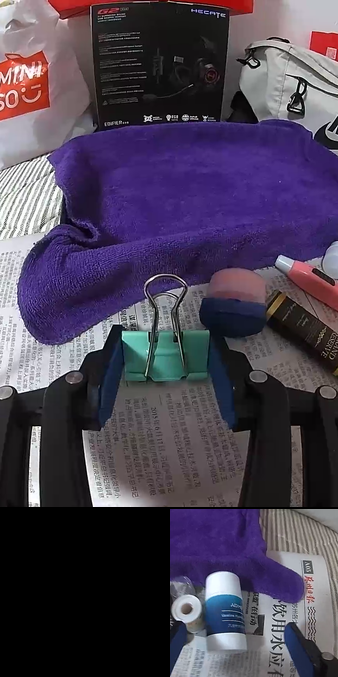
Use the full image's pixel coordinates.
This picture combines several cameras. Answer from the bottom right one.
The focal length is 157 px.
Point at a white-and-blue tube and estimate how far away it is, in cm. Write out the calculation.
Location: (226, 613)
Edges: (204, 614), (242, 610)
Apparent span = sqrt((242 - 204)^2 + (614 - 610)^2) = 38 px
Actual span ≈ 3.4 cm
Distance = focal length * actual span / apparent span = 157 * 3.4 / 38 = 14.0 cm
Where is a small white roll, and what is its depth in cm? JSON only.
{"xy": [187, 610], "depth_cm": 14.6}
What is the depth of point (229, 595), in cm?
14.0
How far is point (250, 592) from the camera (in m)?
0.177
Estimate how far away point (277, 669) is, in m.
0.129
